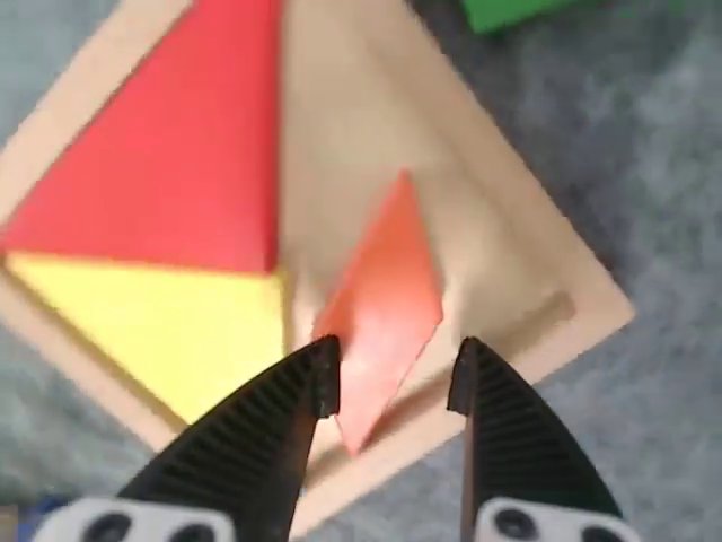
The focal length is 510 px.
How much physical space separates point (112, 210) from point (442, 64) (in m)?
0.083

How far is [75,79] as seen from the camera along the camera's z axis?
0.365 ft

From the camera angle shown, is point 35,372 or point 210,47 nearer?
point 210,47

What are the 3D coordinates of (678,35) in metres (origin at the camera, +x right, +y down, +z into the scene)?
(0.062, -0.048, 0.102)

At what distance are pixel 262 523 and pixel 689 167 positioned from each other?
0.110m

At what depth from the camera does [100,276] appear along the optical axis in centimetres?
12.9

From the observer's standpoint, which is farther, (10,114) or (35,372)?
(35,372)

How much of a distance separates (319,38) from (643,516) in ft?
0.504

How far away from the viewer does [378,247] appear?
0.120 m

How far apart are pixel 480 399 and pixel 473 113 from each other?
5.8 centimetres

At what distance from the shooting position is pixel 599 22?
0.339 feet

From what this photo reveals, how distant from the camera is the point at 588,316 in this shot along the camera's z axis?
0.117m

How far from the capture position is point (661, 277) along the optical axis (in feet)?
0.394

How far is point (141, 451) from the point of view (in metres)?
0.158

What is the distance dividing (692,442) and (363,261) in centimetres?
10.0

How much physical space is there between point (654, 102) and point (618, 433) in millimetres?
84

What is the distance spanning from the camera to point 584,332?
119 mm

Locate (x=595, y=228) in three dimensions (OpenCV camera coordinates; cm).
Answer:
(5.2, -1.0, 11.8)

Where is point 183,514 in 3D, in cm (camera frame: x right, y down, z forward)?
(-2.7, 3.4, 7.3)

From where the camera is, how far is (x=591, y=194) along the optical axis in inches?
4.54

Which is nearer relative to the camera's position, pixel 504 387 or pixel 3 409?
pixel 504 387
